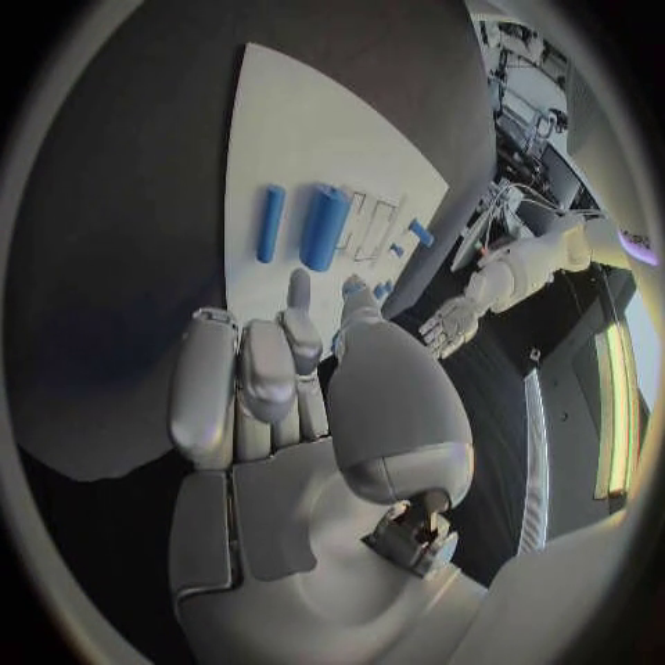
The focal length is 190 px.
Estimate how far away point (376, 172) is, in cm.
16.9
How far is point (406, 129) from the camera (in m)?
0.148
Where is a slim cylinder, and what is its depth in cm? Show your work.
Location: (270, 223)
Endpoints: (263, 262), (276, 186)
Size in the image = sqrt((276 - 263)^2 + (262 - 186)^2) = 77 px
Real size ≈ 4.8 cm
Depth = focal length * real size / size in the image = 190 * 4.8 / 77 = 11.8 cm
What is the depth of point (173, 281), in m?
0.110
